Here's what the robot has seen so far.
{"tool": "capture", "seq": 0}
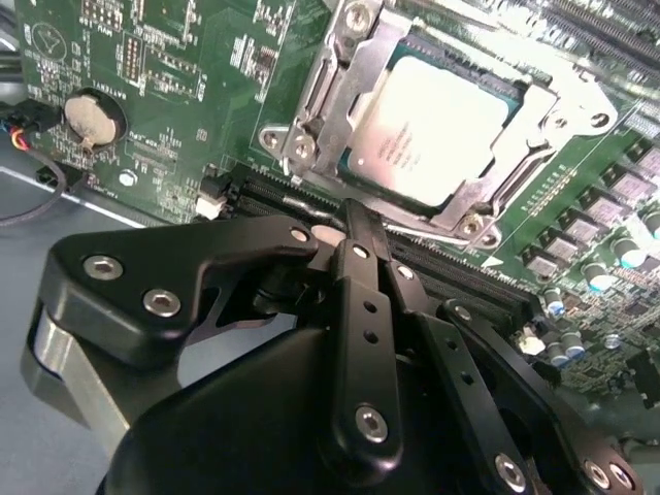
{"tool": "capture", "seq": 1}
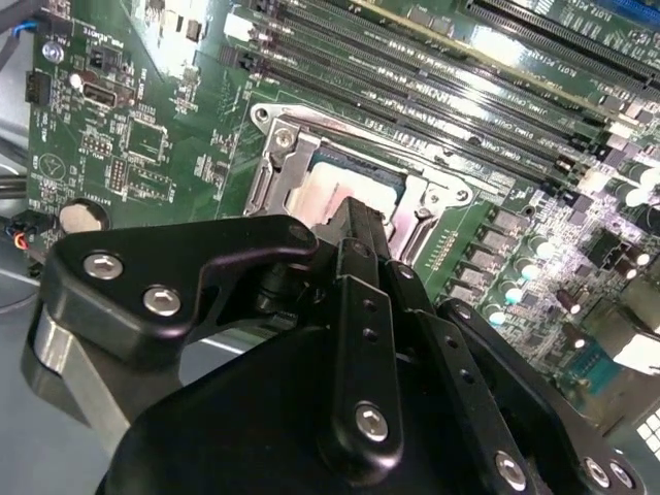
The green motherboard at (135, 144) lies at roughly 18.2 cm from the camera.
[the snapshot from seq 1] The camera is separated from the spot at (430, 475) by 6.6 cm.
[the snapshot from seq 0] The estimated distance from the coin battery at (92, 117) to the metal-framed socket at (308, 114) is 8.4 cm.
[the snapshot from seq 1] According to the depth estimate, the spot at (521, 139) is 16.9 cm from the camera.
